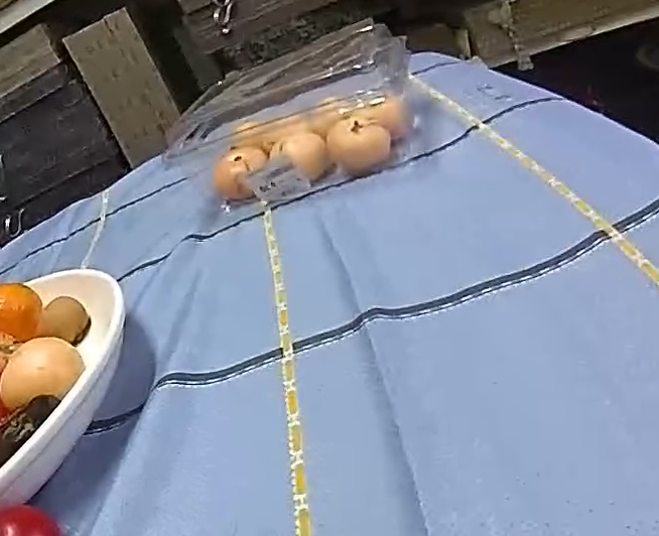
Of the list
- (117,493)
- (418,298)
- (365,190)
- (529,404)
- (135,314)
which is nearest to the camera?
(529,404)

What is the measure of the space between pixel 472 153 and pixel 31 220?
50.49 inches

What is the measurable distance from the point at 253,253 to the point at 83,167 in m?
1.136

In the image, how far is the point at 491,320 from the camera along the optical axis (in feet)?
0.794

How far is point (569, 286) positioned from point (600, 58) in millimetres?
1292

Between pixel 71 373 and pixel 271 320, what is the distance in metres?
0.101

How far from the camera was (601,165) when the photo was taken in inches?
12.10

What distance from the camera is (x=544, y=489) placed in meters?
0.169

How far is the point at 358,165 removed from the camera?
16.13 inches

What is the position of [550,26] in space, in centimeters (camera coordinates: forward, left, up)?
(123.3, -51.0, 53.9)

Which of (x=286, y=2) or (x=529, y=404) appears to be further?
(x=286, y=2)

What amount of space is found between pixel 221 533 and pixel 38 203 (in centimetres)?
136.4

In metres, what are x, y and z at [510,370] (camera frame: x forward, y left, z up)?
(0.215, -0.066, -0.033)

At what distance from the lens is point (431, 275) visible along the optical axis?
0.932ft

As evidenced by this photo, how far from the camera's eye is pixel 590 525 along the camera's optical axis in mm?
153

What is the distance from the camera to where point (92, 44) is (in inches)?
49.42

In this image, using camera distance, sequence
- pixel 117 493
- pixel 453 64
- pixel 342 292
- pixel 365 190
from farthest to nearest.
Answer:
pixel 453 64, pixel 365 190, pixel 342 292, pixel 117 493

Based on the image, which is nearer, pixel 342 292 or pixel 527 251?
pixel 527 251

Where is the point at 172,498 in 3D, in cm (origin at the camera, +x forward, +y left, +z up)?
(21.4, 5.7, -8.6)

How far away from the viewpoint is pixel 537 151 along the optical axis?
0.345 metres

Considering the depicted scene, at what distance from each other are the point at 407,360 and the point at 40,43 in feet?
4.259

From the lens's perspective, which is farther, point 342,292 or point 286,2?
point 286,2

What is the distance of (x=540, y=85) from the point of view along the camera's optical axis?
128.3 cm
